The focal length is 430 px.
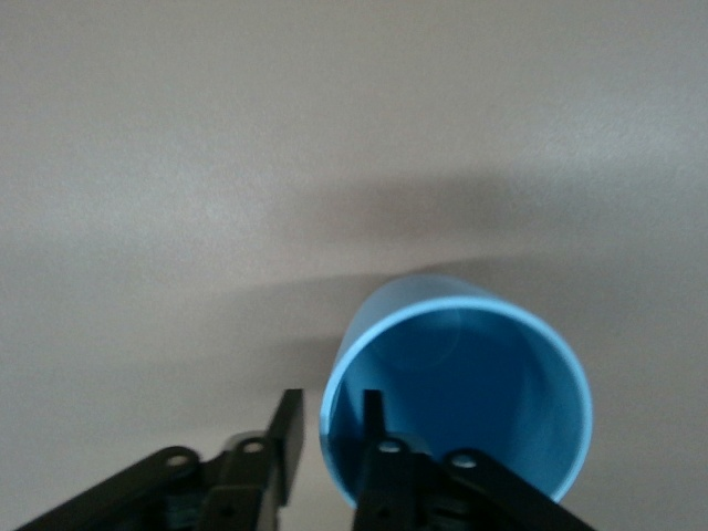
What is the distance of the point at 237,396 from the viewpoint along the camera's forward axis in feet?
0.75

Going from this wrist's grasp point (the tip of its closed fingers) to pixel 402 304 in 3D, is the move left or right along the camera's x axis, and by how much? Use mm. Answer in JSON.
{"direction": "right", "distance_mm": 24}

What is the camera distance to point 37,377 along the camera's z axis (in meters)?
0.22

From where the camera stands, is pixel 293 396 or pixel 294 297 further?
pixel 294 297

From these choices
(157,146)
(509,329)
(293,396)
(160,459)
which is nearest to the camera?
(160,459)

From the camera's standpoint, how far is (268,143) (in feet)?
0.68

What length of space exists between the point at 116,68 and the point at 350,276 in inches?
5.87

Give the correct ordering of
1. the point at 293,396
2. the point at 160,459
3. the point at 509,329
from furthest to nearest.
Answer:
the point at 509,329
the point at 293,396
the point at 160,459

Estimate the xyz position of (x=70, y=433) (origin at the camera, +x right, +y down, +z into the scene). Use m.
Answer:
(-0.155, 0.088, 0.229)

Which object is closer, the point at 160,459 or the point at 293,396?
the point at 160,459

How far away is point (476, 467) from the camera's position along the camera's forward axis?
107 mm

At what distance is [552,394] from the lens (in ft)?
0.47

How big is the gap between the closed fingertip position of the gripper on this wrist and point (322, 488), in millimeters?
94

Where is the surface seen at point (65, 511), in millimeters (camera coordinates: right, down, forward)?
(-63, 52, 91)

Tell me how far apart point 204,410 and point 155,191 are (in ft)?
0.38

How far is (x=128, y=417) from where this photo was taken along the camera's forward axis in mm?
228

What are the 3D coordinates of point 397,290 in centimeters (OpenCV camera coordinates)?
(1.6, 0.8, 16.9)

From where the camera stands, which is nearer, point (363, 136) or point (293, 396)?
point (293, 396)

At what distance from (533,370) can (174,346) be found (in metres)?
0.17

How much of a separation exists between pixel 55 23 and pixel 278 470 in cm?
22.1

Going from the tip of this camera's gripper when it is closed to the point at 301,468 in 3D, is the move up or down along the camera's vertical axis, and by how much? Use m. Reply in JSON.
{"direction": "down", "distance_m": 0.047}

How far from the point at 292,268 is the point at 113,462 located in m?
0.15

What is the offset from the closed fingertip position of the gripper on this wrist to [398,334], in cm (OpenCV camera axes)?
(3.1, -3.0, 4.8)

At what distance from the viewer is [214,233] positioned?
21.4 centimetres

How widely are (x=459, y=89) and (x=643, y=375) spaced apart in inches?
7.13

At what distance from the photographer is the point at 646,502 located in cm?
24.3

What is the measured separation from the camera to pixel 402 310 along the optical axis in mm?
119
